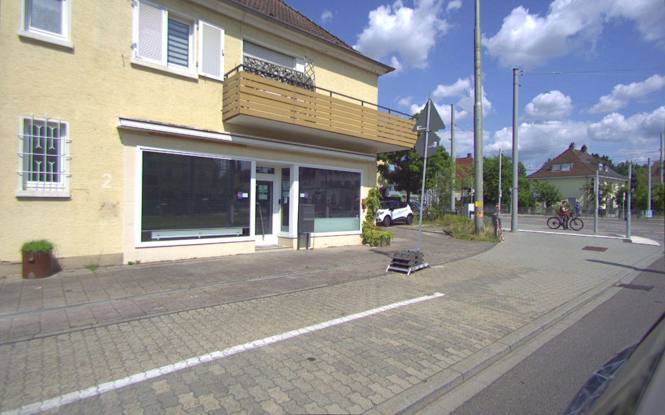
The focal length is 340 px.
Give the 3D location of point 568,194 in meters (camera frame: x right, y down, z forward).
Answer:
(38.69, -1.41, 55.41)

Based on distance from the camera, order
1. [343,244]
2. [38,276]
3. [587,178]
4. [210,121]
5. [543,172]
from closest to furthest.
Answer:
1. [38,276]
2. [210,121]
3. [343,244]
4. [587,178]
5. [543,172]

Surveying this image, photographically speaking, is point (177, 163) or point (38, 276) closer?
point (38, 276)

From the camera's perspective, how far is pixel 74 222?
22.9ft

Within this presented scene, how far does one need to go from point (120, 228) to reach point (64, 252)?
3.46ft

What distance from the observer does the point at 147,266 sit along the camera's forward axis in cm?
741

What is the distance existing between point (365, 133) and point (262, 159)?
4338 mm

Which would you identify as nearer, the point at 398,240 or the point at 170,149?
the point at 170,149

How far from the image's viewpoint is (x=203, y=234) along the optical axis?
883 cm

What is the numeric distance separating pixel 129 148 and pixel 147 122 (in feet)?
2.21

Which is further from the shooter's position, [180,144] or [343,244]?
[343,244]

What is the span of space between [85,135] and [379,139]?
7952mm

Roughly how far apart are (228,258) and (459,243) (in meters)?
8.88

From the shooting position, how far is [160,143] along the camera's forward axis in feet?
26.3

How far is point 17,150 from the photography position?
6438 millimetres

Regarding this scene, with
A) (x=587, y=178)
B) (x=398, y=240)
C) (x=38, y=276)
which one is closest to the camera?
(x=38, y=276)

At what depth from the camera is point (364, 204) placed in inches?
486

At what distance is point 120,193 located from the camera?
748 cm

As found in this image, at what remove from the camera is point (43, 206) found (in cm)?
668

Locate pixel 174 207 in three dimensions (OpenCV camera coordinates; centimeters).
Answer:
(-371, 9, 830)

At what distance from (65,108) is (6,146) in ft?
3.93

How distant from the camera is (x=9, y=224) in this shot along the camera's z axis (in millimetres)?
6353

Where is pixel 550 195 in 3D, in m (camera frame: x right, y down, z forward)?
(34.36, -1.18, 53.15)
